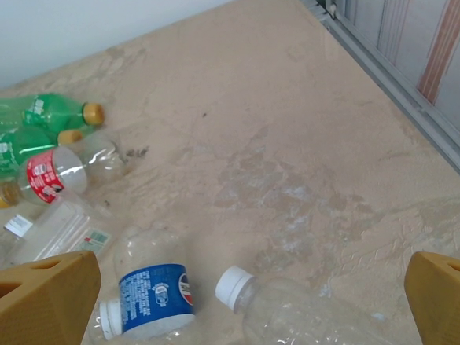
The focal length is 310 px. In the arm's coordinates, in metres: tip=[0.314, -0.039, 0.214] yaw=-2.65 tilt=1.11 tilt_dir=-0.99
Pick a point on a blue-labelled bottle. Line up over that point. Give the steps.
Blue-labelled bottle: at (152, 294)
Spot straight below the gripper: (292, 328)
Error right in the picture ≈ -0.107 m
Error up in the picture ≈ 0.025 m
Picture right, in the arm's axes = (cos(yaw), sin(yaw)) = (cos(-2.65), sin(-2.65)) = (-0.882, -0.472)
Picture up, in the arm's axes = (-sin(yaw), cos(yaw)) = (0.472, -0.882)
Move = error right × picture right + error up × picture up = -0.107 × (-0.882, -0.472) + 0.025 × (0.472, -0.882) = (0.106, 0.028) m
Goal = tip + move = (0.314, -0.039) + (0.106, 0.028) = (0.420, -0.011) m
Distance to move = √(0.106² + 0.028²) = 0.110 m
Lined up before moving (within 0.02 m)? 0.110 ≥ 0.02, so no
